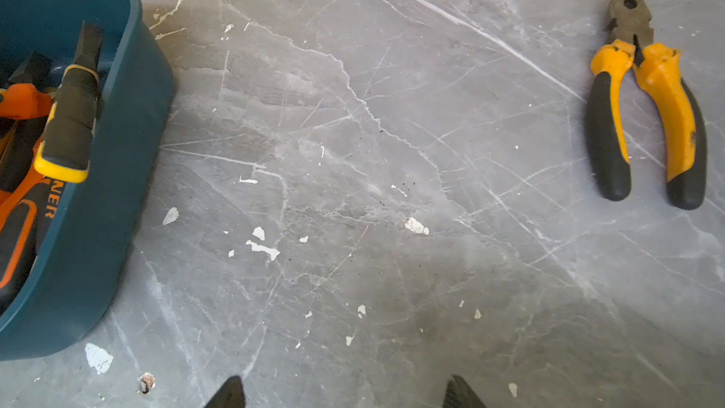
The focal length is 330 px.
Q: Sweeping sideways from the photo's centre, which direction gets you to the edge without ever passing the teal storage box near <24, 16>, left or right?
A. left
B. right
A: B
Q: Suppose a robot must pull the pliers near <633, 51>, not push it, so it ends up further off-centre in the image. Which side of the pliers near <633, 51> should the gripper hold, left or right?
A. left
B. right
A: B
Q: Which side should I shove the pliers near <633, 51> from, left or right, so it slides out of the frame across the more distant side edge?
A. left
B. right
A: B
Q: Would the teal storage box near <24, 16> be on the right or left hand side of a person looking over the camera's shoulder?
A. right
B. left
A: B
